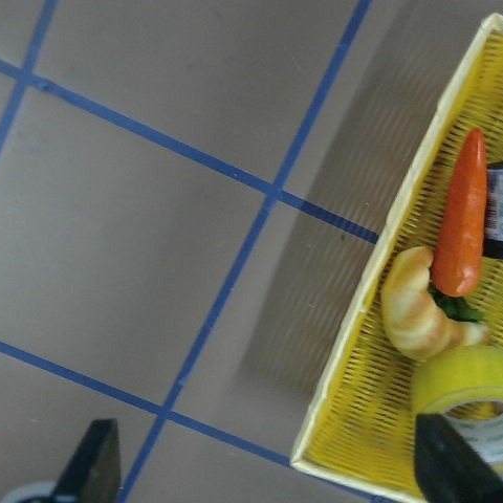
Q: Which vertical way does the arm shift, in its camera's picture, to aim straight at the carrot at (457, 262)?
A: up
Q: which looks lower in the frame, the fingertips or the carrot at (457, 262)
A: the fingertips
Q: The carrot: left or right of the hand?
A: right
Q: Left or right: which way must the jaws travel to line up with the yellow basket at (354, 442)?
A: right
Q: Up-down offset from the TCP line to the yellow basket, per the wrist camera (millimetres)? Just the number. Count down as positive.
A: 148
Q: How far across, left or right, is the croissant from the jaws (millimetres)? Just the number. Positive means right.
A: 151
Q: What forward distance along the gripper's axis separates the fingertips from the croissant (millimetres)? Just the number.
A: 252
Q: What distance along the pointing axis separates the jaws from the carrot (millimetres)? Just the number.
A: 253
